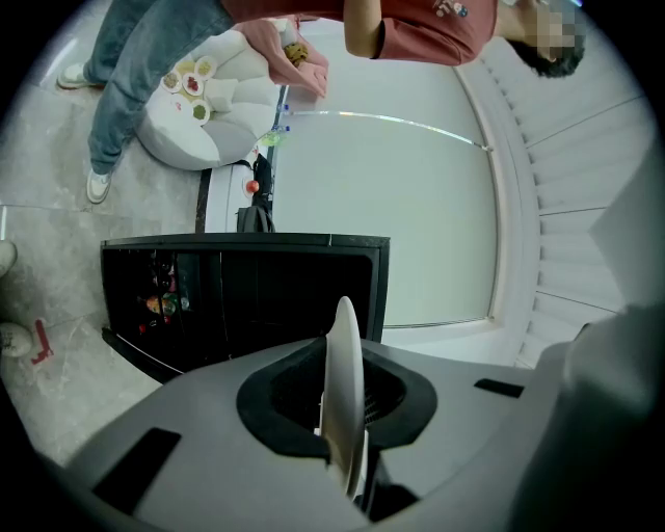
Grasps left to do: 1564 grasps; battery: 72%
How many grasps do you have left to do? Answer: I have 1564 grasps left to do.
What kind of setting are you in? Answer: An indoor room with a grey tiled floor
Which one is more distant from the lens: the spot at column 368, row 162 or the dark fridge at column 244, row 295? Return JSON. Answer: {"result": "spot at column 368, row 162"}
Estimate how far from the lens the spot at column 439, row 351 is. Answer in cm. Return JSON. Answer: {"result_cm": 92.8}
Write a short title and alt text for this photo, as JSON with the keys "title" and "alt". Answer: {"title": "Gripper view of a room", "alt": "Sideways fisheye view of a gripper holding a thin white object, with a black open-fronted cabinet, a pale padded seat with dishes on it, and a person in a red shirt."}
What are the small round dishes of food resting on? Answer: A pale, padded seat
